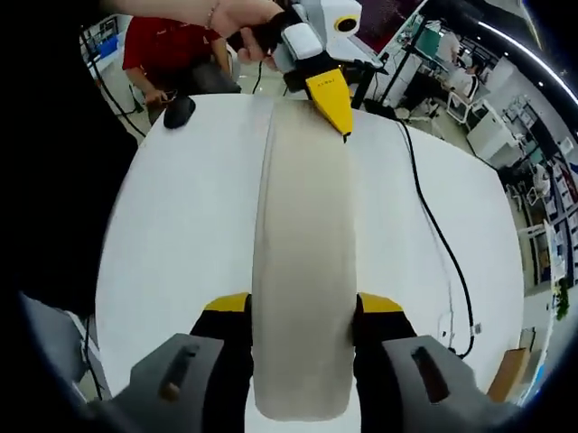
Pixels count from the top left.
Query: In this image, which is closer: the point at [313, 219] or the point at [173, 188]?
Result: the point at [313, 219]
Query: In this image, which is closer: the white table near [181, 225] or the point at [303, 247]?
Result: the point at [303, 247]
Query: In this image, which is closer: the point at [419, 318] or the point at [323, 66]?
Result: the point at [323, 66]
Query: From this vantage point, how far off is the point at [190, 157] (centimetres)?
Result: 27.2 cm
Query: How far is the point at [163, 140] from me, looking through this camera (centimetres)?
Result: 28.1 cm
